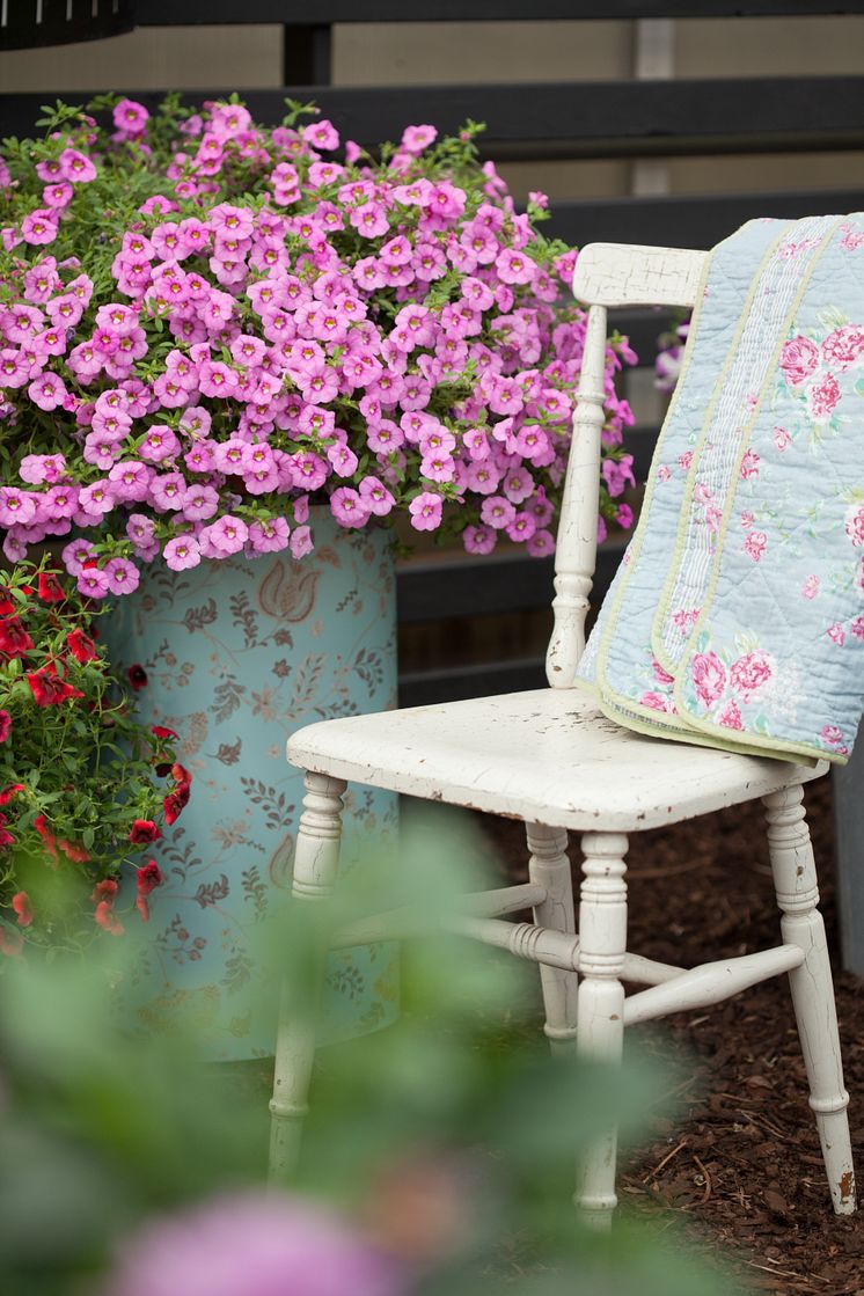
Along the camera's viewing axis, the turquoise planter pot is 10 ft out.
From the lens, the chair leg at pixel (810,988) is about 9 ft away.
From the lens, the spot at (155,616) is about 10 ft away.
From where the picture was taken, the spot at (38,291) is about 9 ft away.
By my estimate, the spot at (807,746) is 8 ft from the camera.
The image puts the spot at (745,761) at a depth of 8 ft.
